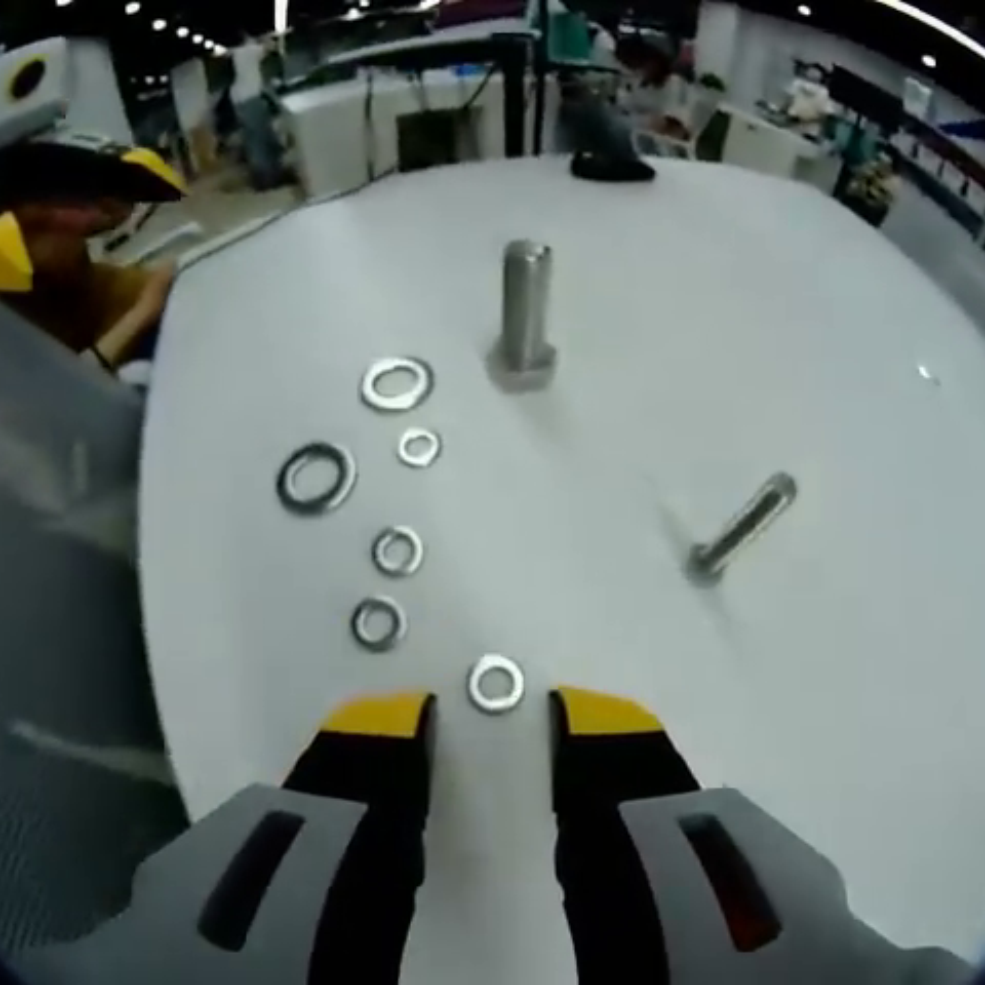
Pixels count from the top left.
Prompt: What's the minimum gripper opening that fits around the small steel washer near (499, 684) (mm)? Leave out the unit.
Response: 18

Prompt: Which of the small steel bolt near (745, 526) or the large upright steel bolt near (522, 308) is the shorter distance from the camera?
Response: small steel bolt

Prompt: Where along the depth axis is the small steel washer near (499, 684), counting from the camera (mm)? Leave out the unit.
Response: 132

